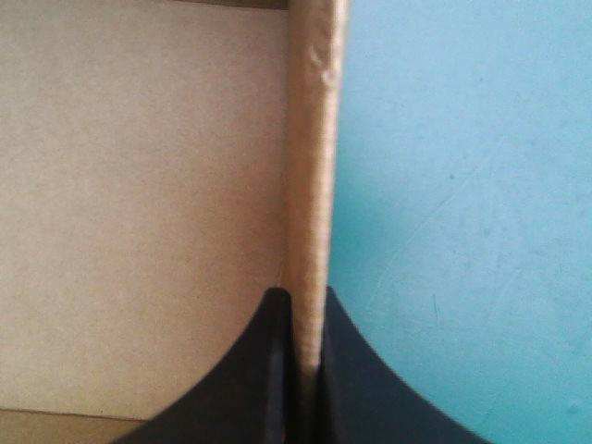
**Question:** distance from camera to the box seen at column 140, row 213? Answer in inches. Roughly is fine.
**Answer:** 7 inches.

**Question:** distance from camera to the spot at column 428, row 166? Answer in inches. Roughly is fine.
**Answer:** 7 inches.

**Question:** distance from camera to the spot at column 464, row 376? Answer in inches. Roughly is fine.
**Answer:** 8 inches.

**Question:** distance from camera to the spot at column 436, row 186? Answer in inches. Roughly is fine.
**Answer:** 7 inches.

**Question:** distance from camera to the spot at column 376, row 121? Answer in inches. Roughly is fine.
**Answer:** 7 inches.

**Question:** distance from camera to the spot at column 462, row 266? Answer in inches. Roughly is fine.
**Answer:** 7 inches.

